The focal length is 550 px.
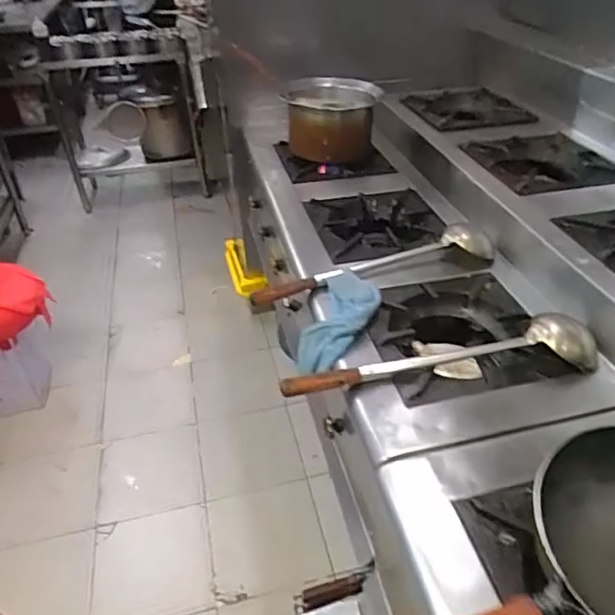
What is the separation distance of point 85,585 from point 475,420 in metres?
1.164

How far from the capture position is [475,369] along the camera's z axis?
3.077 feet

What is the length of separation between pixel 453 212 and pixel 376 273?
1.182ft

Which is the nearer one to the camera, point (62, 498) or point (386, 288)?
point (386, 288)

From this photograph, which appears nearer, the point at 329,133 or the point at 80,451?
the point at 329,133

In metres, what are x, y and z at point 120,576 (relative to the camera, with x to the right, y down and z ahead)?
(-0.482, 0.693, 1.445)

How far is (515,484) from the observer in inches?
27.76

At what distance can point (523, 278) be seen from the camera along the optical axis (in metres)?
1.126

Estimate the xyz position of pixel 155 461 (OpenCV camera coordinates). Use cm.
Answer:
(-47.6, 48.1, 174.5)

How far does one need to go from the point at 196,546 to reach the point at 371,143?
47.50 inches

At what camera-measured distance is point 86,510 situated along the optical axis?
159.2 cm

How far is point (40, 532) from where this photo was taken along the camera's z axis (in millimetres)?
1548

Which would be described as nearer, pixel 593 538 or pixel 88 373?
pixel 593 538

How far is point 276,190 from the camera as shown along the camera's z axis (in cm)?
166.4

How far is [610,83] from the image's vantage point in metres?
1.295

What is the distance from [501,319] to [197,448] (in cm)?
114.5

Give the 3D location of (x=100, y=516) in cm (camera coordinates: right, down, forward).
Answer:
(-58.0, 58.7, 156.9)

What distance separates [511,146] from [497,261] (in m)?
0.394

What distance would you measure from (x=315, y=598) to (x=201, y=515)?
1.492 ft

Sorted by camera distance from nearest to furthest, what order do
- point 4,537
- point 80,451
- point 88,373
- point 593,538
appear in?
point 593,538
point 4,537
point 80,451
point 88,373

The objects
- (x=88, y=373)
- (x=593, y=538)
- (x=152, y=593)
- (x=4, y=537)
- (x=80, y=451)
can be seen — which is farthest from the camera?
(x=88, y=373)

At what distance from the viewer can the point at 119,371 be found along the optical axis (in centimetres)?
212.4

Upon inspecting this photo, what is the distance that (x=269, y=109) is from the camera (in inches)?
65.94
